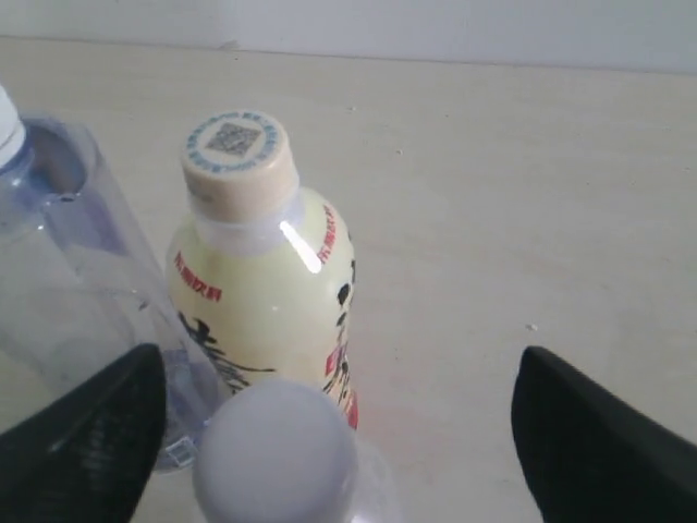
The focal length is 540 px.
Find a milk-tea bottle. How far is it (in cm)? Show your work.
Pixel: (267, 295)
Edges: (167, 271), (355, 268)
Size in pixels = sqrt((355 - 167)^2 + (271 - 268)^2) = 188 px
Physical size ≈ 6.0 cm
Distance from the camera = focal length * physical size / size in pixels = 540 * 6.0 / 188 = 17.2 cm
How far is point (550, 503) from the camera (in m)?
0.10
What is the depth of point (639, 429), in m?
0.09
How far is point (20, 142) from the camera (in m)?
0.15
